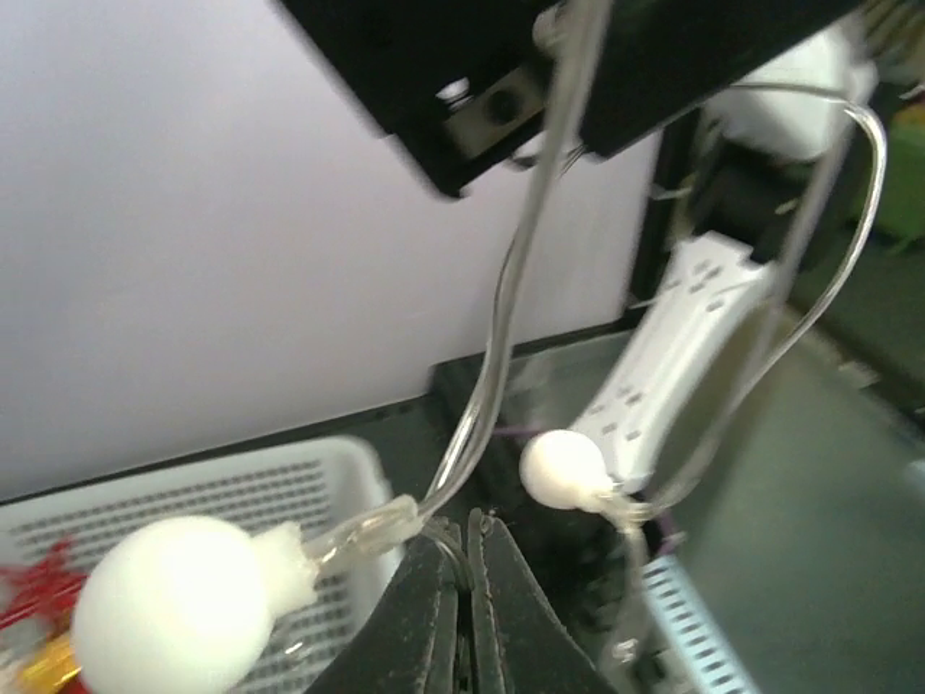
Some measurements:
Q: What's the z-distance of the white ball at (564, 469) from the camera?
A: Approx. 16.9 in.
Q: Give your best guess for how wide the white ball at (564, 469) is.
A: Approx. 2.9 in.
